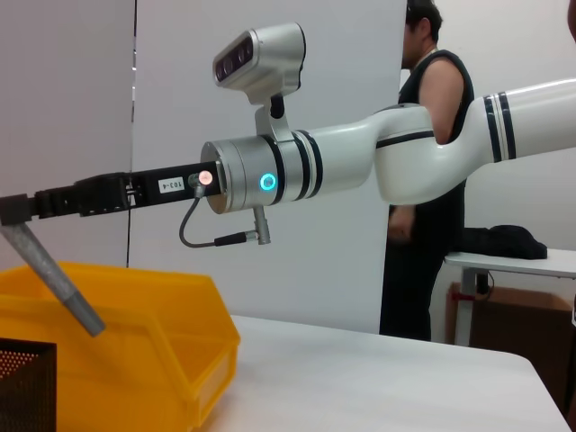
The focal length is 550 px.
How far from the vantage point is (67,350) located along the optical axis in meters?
0.431

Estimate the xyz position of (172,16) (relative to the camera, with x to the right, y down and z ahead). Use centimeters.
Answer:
(-16.3, -30.2, 82.4)

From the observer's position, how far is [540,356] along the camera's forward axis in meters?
2.360

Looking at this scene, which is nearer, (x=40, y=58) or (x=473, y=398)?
(x=473, y=398)

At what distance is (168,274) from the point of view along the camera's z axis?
0.547 m

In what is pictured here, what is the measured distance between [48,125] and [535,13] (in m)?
2.401

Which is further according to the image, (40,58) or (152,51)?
(152,51)

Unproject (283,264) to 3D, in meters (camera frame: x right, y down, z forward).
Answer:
(0.003, 0.069, 0.834)

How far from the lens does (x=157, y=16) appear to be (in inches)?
32.57

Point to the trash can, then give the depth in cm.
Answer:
[136,334], 41.7 cm

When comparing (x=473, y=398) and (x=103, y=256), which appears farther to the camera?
(x=103, y=256)

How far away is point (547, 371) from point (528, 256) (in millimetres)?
663

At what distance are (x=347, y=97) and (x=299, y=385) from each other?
41.7cm

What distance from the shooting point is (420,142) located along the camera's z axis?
515 millimetres

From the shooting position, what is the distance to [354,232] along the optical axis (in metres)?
0.813

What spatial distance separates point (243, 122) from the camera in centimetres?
82.2

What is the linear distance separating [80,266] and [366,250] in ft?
1.366

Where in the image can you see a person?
[441,90]

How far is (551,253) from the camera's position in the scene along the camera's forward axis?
2.206 metres
